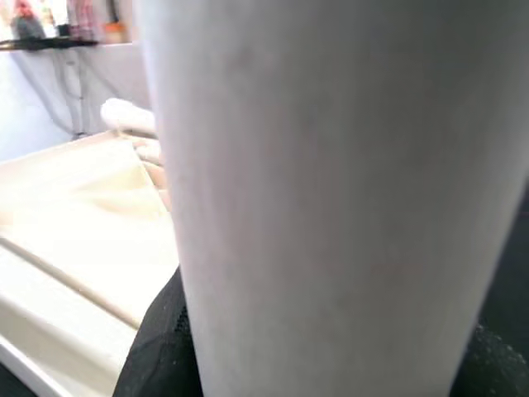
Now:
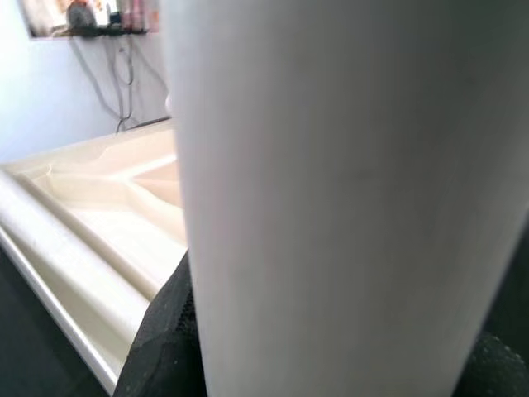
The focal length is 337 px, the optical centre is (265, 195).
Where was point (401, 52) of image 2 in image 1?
out of view
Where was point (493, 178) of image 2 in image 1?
out of view
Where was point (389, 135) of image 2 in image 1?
out of view
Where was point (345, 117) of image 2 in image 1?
out of view
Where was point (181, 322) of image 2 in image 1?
on the gripper
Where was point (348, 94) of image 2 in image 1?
out of view
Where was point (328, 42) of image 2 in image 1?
out of view
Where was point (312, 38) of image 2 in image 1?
out of view
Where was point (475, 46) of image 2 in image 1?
out of view
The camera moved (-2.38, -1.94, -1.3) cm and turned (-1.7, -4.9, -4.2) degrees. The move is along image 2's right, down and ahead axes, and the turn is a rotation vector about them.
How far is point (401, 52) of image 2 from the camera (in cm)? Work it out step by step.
Same point in image 1: out of view, so can't triangulate
Estimated depth ≈ 3.8 cm
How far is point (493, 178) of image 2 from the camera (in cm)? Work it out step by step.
Same point in image 1: out of view, so can't triangulate
Estimated depth ≈ 4.7 cm
